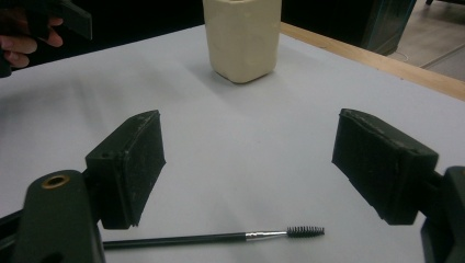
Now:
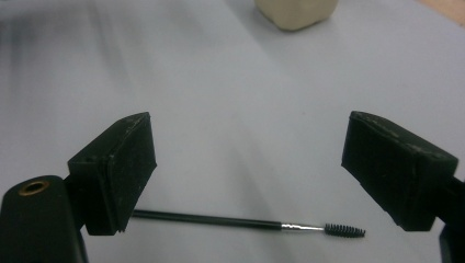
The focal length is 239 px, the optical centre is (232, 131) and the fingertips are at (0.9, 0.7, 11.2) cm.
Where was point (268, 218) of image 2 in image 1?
[236, 230]
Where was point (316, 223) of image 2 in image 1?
[278, 228]
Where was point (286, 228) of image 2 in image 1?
[251, 237]
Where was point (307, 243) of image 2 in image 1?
[273, 249]
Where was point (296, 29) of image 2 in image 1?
[247, 81]
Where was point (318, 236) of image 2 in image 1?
[282, 240]
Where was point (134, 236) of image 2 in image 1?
out of view
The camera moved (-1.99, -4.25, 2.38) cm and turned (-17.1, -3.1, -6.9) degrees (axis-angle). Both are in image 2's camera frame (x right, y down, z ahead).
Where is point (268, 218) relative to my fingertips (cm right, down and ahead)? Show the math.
Match in image 1: (236, 230)
Lens distortion: small
Without the rotation = (236, 230) rotated by (17.1, 3.1, 6.9) degrees = (241, 154)
Shift in y = 154 − 218 = -64 px
Pixels from centre = 154 − 131 = 23 px
Depth = (focal length × move down − pixels from centre × move ahead) / shift = (239 × (-4.25) − 23 × 2.38) / (-64) = (-1015.75 − 54.74) / (-64) = -1070.49 / (-64) = 16.7 cm
Right of the camera = (x − centre x) × depth / focal length = (268 − 232) × 16.7 / 239 = 2.5 cm
Down from the camera = (y − centre y) × depth / focal length = (218 − 131) × 16.7 / 239 = 6.1 cm
Offset = (right, down, depth) − fingertips = (2.5, 6.1, 16.7) − (0.9, 0.7, 11.2) = (1.6, 5.4, 5.5) cm
If I closed now, would that point be between the fingertips? no
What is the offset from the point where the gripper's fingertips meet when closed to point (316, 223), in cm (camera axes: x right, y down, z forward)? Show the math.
Match in image 1: (278, 228)
Lens distortion: small
Without the rotation = (278, 228) rotated by (17.1, 3.1, 6.9) degrees = (281, 158)
Shift in y = 158 − 223 = -65 px
Pixels from centre = 158 − 131 = 27 px
Depth = (focal length × move down − pixels from centre × move ahead) / shift = (239 × (-4.25) − 27 × 2.38) / (-65) = (-1015.75 − 64.26) / (-65) = -1080.01 / (-65) = 16.6 cm
Right of the camera = (x − centre x) × depth / focal length = (316 − 232) × 16.6 / 239 = 5.8 cm
Down from the camera = (y − centre y) × depth / focal length = (223 − 131) × 16.6 / 239 = 6.4 cm
Offset = (right, down, depth) − fingertips = (5.8, 6.4, 16.6) − (0.9, 0.7, 11.2) = (4.9, 5.7, 5.4) cm
If I closed now, would that point be between the fingertips? no
